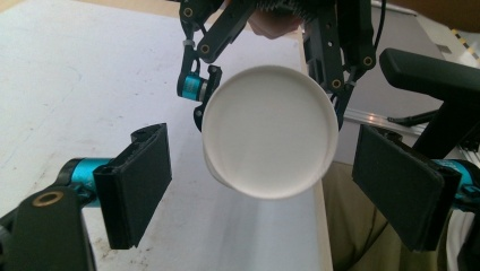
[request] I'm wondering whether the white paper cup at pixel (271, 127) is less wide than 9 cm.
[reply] yes
